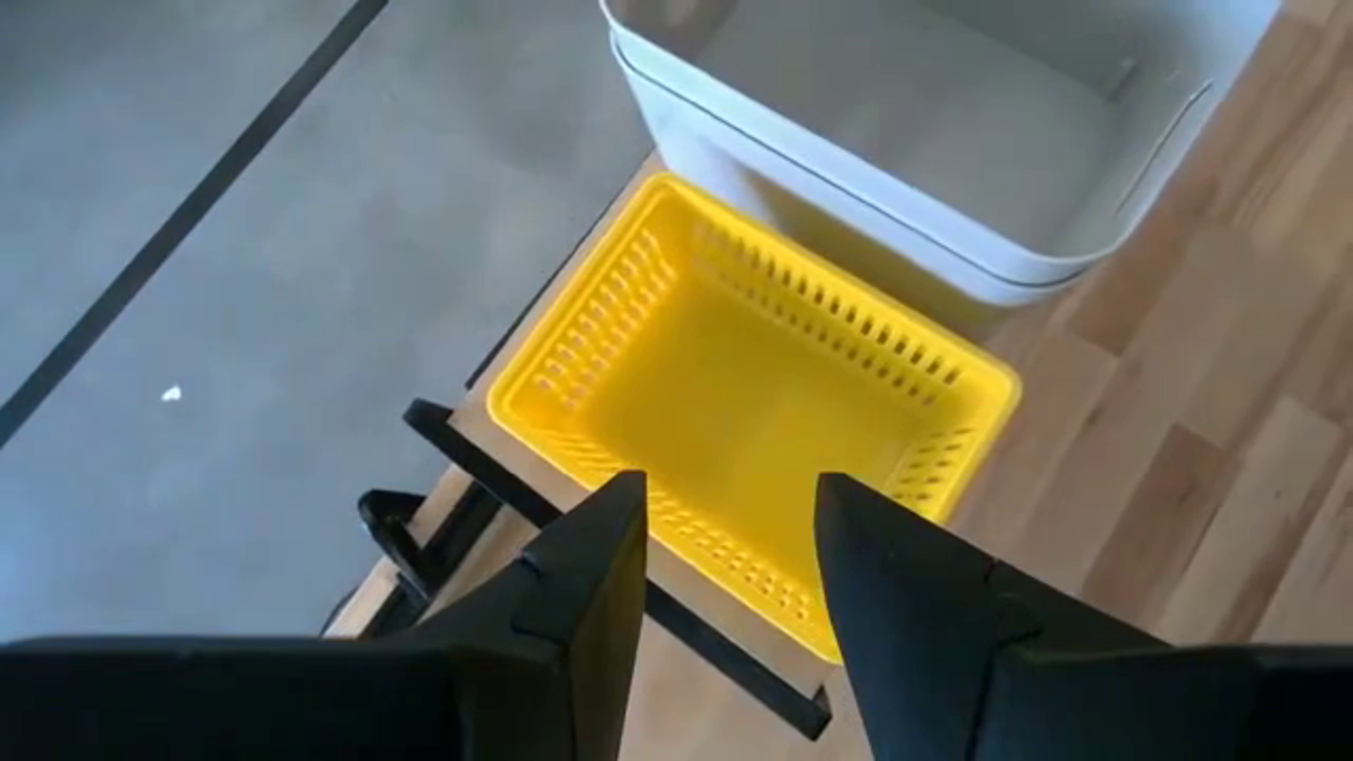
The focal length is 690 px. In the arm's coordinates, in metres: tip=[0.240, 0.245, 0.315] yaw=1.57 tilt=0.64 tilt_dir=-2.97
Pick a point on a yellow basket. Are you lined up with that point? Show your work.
Yellow basket: pixel (721, 368)
Going straight down, the gripper lands at: (763, 555)
Gap right in the image: about -0.016 m
Gap up in the image: about 0.080 m
Image right, in the arm's axes = (cos(yaw), sin(yaw)) = (cos(1.57), sin(1.57)) = (0.001, 1.000)
Image up, in the arm's axes = (-sin(yaw), cos(yaw)) = (-1.000, 0.001)
Move = gap right * image right + gap up * image up = -0.016 * (0.001, 1.000) + 0.080 * (-1.000, 0.001) = (-0.080, -0.016) m
New position = tip + move = (0.240, 0.245) + (-0.080, -0.016) = (0.160, 0.229) m
Length of the move = sqrt((-0.080)^2 + (-0.016)^2) = 0.082 m
Lined up (within 0.02 m)? 0.082 >= 0.02, so no
